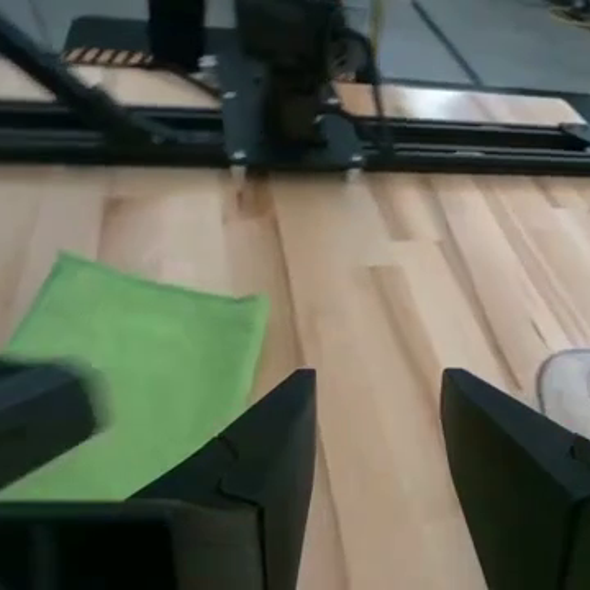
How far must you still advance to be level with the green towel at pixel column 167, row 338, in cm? 21.9
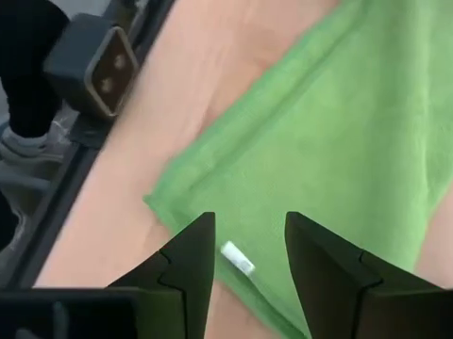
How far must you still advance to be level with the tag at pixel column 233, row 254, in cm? 5.5
